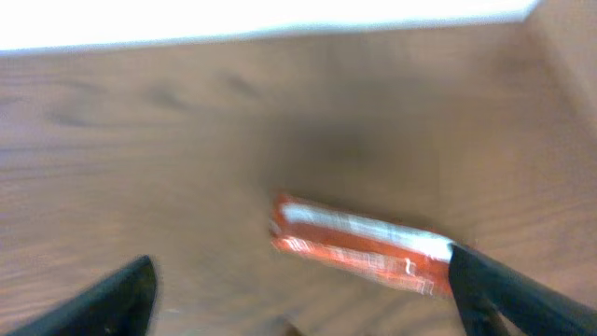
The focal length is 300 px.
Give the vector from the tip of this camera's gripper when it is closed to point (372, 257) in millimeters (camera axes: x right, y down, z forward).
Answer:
(61, 36, 142)

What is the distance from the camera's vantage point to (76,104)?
29.2cm

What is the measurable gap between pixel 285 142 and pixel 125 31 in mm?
219

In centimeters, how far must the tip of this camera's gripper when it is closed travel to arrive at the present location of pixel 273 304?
16.3

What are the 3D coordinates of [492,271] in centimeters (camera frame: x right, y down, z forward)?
(4.9, 2.6, 7.5)

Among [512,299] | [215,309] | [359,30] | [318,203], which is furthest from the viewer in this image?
[359,30]

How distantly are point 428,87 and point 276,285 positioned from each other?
0.849 ft

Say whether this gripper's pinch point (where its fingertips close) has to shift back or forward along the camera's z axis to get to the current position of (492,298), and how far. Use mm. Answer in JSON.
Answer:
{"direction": "back", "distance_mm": 25}

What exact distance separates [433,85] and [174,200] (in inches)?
11.49

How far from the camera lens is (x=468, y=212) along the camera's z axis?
0.28 meters

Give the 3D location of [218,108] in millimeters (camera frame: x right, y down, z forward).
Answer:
(-77, -58, 301)

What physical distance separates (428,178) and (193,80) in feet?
0.83

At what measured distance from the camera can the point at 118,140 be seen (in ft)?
0.92

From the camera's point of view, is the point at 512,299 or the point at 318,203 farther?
the point at 318,203

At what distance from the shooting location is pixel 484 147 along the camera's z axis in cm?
30.8

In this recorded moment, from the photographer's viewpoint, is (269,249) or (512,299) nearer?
(512,299)

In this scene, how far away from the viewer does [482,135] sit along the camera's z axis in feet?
1.03

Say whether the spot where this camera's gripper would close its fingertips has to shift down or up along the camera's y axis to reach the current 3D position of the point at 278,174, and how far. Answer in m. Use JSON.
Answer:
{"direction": "up", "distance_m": 0.028}

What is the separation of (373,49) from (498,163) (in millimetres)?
180

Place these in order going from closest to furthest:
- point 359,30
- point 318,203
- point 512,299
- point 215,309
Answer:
point 512,299, point 215,309, point 318,203, point 359,30

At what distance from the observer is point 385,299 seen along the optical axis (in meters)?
0.25

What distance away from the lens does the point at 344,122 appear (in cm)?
30.6

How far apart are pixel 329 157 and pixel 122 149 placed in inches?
7.59

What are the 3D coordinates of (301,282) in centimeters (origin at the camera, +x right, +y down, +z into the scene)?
(0.5, 9.4, 24.7)

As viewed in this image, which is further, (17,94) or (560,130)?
(560,130)

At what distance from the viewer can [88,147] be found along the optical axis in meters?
0.28

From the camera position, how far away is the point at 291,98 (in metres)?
0.31
